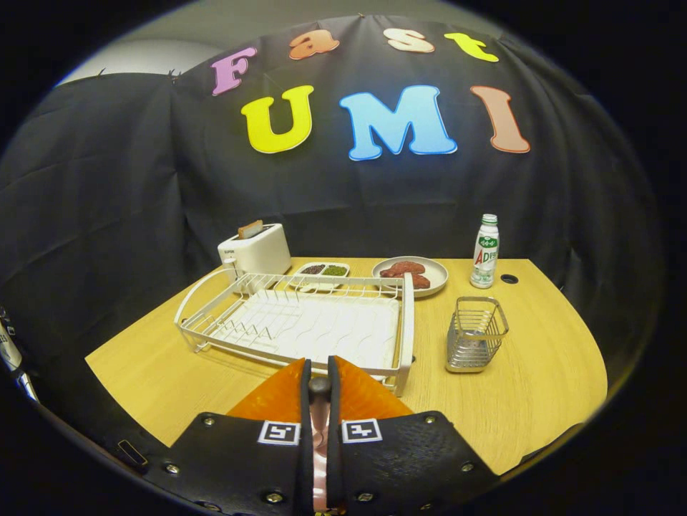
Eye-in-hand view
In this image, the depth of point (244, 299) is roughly 56.0 cm.
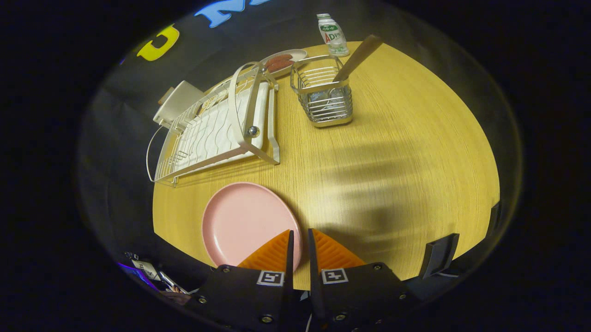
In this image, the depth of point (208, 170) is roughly 31.3 cm.
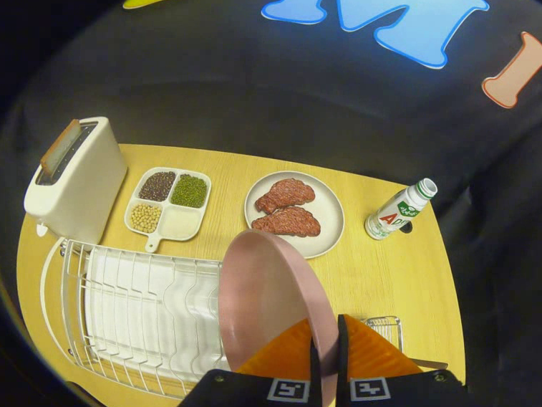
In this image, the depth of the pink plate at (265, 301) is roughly 21.0 cm.
